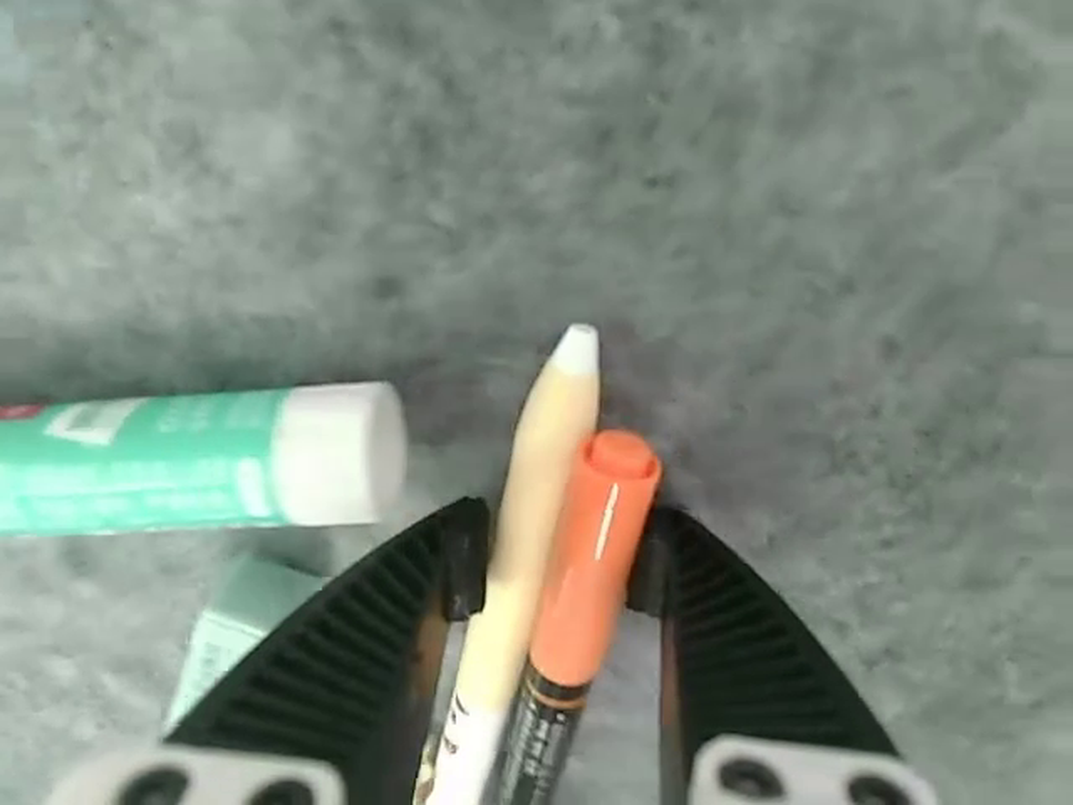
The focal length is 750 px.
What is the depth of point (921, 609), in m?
0.139
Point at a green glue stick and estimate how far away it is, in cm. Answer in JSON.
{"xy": [202, 455], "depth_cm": 11.5}
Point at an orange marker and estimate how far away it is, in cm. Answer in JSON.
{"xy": [580, 571], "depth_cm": 12.4}
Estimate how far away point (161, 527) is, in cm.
12.1
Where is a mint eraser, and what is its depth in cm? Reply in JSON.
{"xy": [237, 629], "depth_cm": 13.2}
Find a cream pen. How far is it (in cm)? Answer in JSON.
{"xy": [528, 487], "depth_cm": 12.7}
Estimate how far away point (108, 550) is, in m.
0.142
